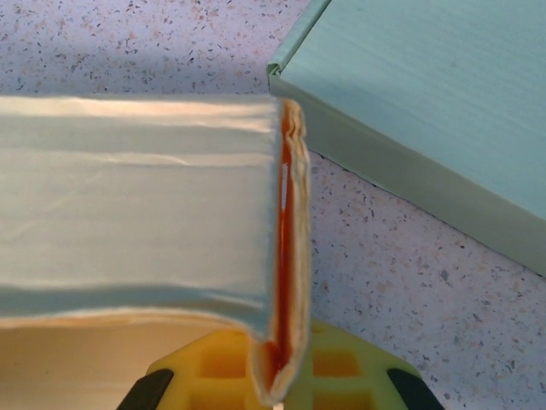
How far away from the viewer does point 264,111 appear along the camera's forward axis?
9.2cm

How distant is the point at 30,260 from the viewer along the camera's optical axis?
0.274 ft

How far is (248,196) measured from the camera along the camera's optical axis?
0.083 metres

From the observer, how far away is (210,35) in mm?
170

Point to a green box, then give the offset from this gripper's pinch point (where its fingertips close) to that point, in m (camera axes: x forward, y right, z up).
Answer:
(426, 102), offset (0.020, 0.051, 0.070)

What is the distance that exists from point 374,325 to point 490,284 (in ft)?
0.170

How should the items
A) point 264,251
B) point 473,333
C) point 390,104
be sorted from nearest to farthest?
point 264,251 < point 390,104 < point 473,333

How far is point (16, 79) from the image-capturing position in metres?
0.173

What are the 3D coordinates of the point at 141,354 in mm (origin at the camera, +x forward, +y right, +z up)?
(140, -56, -61)

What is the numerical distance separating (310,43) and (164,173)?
0.074m

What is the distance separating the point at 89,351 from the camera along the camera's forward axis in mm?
141

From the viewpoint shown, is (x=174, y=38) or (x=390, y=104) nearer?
(x=390, y=104)

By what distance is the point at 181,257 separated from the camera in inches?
3.11

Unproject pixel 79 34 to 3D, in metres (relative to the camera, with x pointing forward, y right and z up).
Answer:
(0.176, -0.103, 0.092)

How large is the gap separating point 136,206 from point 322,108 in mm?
72

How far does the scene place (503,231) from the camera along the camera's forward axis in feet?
0.399

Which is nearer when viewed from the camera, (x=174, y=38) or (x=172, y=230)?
(x=172, y=230)

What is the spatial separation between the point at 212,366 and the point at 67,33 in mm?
192
